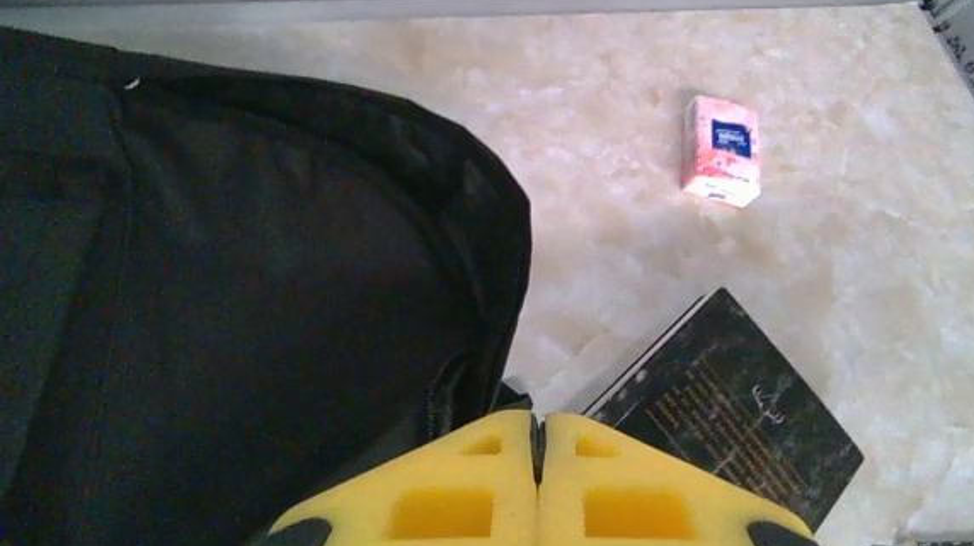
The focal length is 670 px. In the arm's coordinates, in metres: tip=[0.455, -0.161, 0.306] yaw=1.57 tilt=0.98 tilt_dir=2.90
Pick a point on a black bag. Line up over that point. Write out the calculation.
Black bag: pixel (263, 274)
Where the gripper would land: (343, 524)
Error right in the picture ≈ -0.057 m
Error up in the picture ≈ 0.109 m
Picture right, in the arm's axes = (cos(yaw), sin(yaw)) = (cos(1.57), sin(1.57)) = (0.001, 1.000)
Picture up, in the arm's axes = (-sin(yaw), cos(yaw)) = (-1.000, 0.001)
Move = error right · picture right + error up · picture up = -0.057 · (0.001, 1.000) + 0.109 · (-1.000, 0.001) = (-0.109, -0.057) m
Goal = tip + move = (0.455, -0.161) + (-0.109, -0.057) = (0.346, -0.218) m
Distance to move = √((-0.109)² + (-0.057)²) = 0.123 m
Lined up before the move (within 0.02 m)? 0.123 ≥ 0.02, so no
